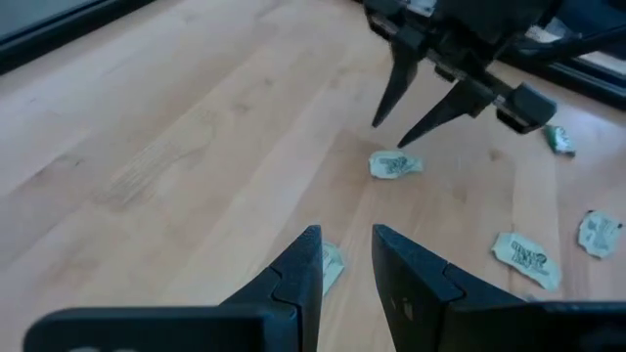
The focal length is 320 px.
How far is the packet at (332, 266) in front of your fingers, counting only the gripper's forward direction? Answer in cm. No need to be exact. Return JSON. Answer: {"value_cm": 10}
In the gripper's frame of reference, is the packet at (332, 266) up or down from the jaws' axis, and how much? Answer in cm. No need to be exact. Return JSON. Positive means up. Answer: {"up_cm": -9}
